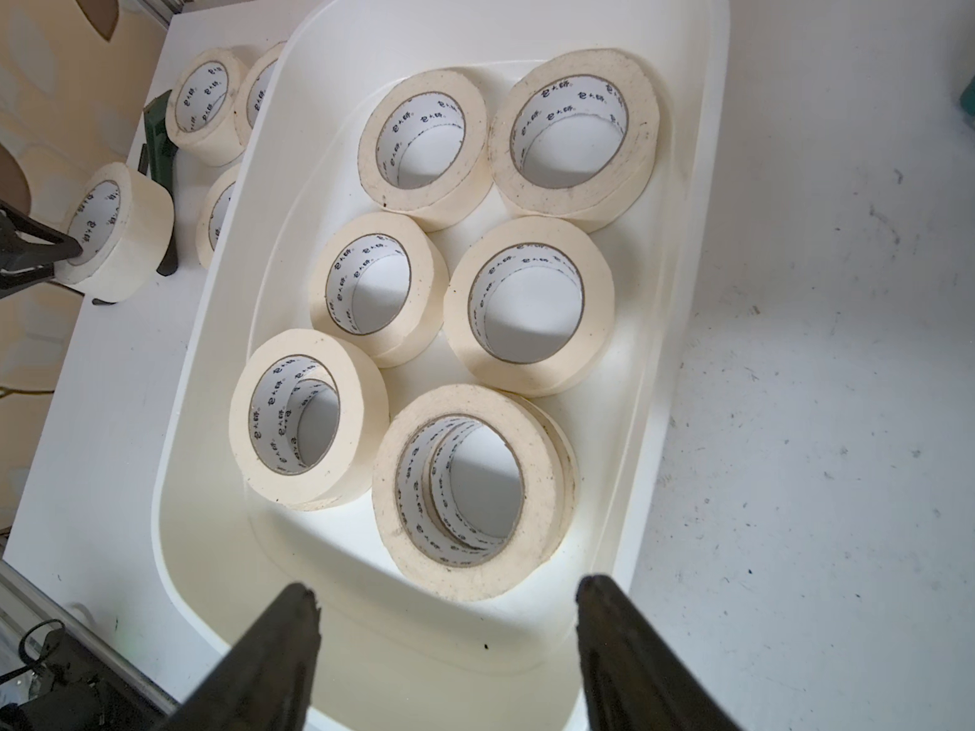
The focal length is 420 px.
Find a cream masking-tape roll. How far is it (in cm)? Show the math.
Position in the image: (590, 82)
Edges: (555, 216), (596, 50)
Apparent size = √((596 - 555)² + (216 - 50)²) = 171 px
True size ≈ 11.2 cm
Distance from the camera = focal length × true size / apparent size = 420 × 11.2 / 171 = 27.5 cm
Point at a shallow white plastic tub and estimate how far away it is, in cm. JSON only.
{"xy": [436, 675], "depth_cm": 29.3}
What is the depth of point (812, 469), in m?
0.247
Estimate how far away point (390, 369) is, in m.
0.356
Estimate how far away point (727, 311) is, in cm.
27.5
